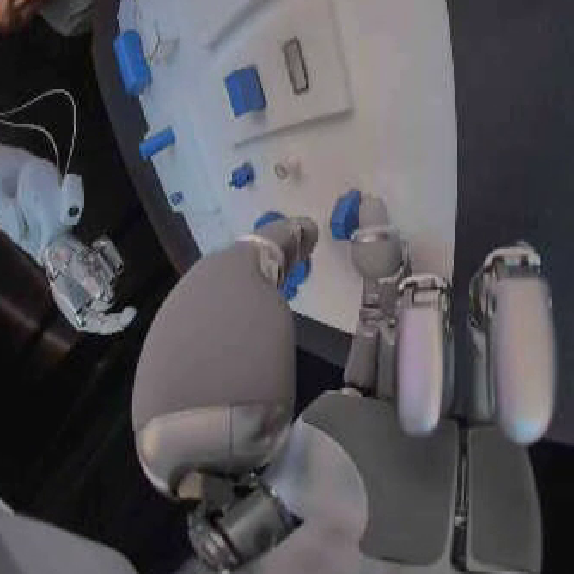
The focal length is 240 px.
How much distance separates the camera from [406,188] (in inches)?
4.14

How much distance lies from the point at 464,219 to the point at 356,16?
9.7 cm

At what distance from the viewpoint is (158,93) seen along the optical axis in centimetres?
21.7

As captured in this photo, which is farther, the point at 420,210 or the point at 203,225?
the point at 203,225

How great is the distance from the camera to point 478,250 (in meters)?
0.094

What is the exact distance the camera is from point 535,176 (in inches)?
2.22

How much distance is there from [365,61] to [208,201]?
21.5 centimetres

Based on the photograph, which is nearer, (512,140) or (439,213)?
(512,140)

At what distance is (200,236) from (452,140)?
343mm

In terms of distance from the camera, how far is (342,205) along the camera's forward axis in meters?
0.124

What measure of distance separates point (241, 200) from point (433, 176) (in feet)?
0.559

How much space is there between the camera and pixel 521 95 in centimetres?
4.6

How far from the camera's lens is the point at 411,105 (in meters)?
0.081

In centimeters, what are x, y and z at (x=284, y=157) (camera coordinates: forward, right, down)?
(15.1, -0.4, -7.1)

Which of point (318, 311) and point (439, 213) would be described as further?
point (318, 311)

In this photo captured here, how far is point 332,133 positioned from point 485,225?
9.3 centimetres

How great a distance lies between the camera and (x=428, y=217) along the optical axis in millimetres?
105

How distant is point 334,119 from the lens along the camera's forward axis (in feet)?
0.366

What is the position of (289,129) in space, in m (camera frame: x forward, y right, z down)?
(0.136, -0.001, -0.080)

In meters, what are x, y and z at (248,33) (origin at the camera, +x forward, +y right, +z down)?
(0.112, -0.031, -0.125)

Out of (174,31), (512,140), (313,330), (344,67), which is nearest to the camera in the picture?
(512,140)

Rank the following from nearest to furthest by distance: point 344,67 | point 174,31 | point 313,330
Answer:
point 344,67 → point 174,31 → point 313,330

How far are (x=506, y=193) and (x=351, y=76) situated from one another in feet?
0.291
